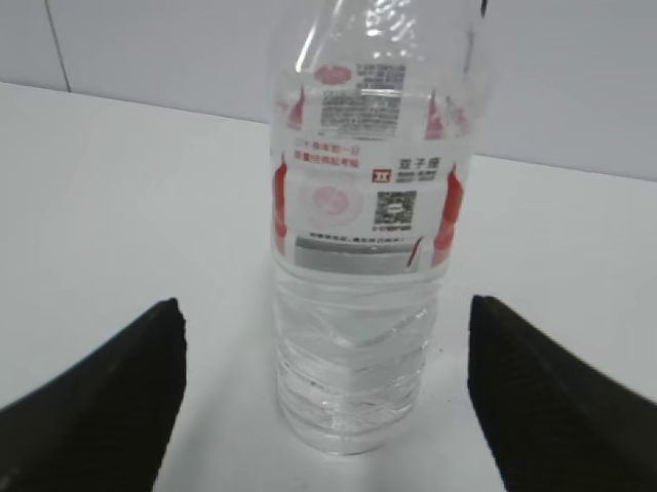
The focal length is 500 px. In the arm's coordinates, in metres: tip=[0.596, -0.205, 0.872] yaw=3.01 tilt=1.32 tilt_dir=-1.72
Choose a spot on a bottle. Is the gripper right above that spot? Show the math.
Bottle: at (380, 81)
Going straight down, the gripper lands: below the image
Offset right in the image ≈ 0.056 m
Offset up in the image ≈ 0.327 m
Image right, in the arm's axes = (cos(yaw), sin(yaw)) = (cos(3.01), sin(3.01)) = (-0.991, 0.131)
Image up, in the arm's axes = (-sin(yaw), cos(yaw)) = (-0.131, -0.991)
Move = offset right × image right + offset up × image up = 0.056 × (-0.991, 0.131) + 0.327 × (-0.131, -0.991) = (-0.098, -0.317) m
New position = tip + move = (0.596, -0.205) + (-0.098, -0.317) = (0.498, -0.522) m
Length of the move = √((-0.098)² + (-0.317)²) = 0.332 m
Lined up (within 0.02 m)? 0.332 ≥ 0.02, so no
